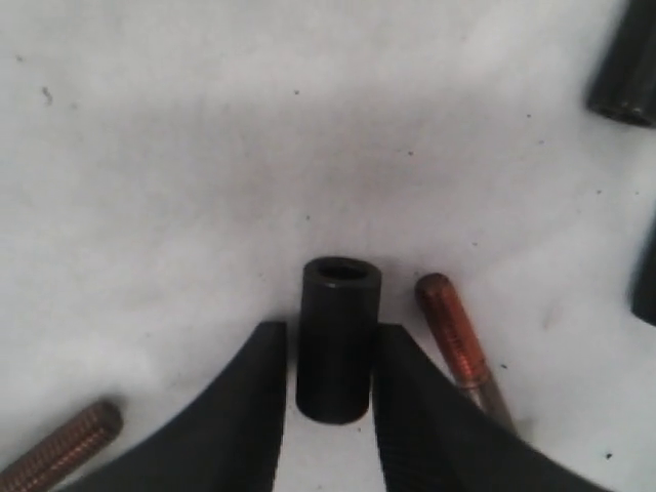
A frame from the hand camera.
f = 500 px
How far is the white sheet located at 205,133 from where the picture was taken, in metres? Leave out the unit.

0.105

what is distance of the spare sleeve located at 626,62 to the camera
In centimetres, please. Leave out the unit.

11.4

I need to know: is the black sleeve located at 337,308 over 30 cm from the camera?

Nope.

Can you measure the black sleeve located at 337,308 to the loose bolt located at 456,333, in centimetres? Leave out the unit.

3.9

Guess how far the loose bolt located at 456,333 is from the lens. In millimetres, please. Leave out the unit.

126

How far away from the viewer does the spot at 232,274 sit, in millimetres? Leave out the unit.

115

